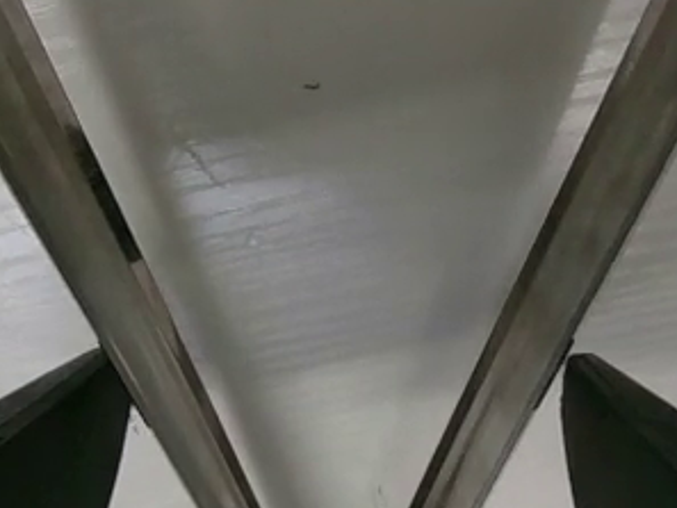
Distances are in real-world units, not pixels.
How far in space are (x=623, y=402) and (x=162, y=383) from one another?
6.9cm

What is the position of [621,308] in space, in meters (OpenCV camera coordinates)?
(0.049, 0.009, 0.152)

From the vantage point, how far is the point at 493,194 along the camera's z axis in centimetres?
13.6

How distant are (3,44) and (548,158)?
0.08m

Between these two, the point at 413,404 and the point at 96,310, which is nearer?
the point at 96,310

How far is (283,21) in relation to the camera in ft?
0.39

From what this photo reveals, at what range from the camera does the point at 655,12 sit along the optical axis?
115 mm

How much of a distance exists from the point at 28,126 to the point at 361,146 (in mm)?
46

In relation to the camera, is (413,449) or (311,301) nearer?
(311,301)

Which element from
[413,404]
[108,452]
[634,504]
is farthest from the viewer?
[413,404]

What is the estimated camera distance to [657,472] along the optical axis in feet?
0.32

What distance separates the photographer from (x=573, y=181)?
131 millimetres

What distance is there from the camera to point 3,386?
15.7 cm

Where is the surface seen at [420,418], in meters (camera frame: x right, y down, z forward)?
(0.015, 0.031, 0.166)

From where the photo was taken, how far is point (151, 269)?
0.14 meters

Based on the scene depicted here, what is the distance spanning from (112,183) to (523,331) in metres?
0.07

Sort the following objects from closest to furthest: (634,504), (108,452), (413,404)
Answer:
(634,504), (108,452), (413,404)

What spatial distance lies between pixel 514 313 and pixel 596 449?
26mm

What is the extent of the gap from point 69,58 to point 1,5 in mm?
18

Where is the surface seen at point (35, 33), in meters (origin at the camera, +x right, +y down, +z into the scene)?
(-0.038, -0.028, 0.114)

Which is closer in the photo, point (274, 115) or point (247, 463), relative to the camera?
point (274, 115)

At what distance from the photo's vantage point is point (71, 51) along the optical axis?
12.0 centimetres

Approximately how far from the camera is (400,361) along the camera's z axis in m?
0.16
